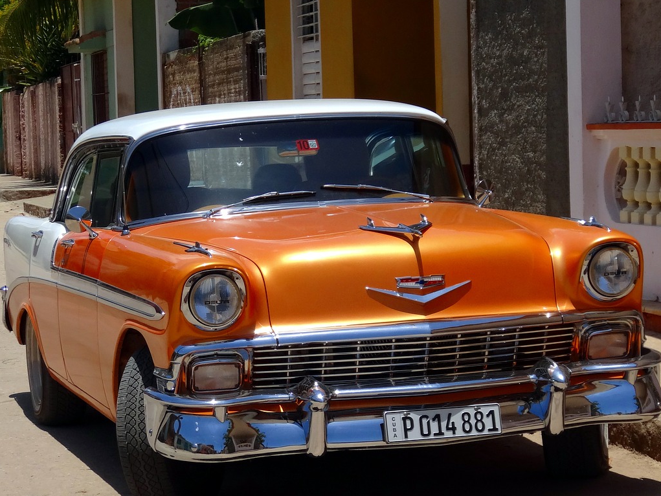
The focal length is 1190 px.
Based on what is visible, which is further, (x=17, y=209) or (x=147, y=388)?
(x=17, y=209)

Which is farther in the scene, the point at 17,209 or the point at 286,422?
the point at 17,209

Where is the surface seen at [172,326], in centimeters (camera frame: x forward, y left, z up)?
(394, 52, -26)

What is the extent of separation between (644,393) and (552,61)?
15.0 ft

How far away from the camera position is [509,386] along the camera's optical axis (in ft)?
13.6

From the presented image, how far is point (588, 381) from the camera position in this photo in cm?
424

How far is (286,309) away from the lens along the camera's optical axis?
3.98 metres

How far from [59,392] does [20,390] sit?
1112 mm

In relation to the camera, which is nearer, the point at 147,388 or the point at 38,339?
the point at 147,388

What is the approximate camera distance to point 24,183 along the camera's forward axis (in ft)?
93.2

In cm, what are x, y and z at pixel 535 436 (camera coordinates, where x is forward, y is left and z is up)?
(558, -96, -88)

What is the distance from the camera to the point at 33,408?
20.9 feet

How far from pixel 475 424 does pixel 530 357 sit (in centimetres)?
34

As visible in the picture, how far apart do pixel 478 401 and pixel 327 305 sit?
2.04 ft

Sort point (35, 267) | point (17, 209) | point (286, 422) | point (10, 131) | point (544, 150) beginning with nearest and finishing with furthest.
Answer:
point (286, 422)
point (35, 267)
point (544, 150)
point (17, 209)
point (10, 131)

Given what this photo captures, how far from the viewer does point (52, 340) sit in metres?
5.54

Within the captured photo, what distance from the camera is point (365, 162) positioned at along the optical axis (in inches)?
202

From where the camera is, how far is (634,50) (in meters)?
8.23

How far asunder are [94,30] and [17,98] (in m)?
11.6

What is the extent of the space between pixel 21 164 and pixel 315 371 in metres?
30.9

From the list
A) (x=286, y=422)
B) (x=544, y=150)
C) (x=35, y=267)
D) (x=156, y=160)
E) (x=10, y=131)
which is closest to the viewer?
(x=286, y=422)

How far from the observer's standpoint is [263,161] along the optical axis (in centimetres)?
497

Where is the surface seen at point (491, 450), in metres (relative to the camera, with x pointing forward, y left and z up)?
(5.36, -0.72, -0.91)
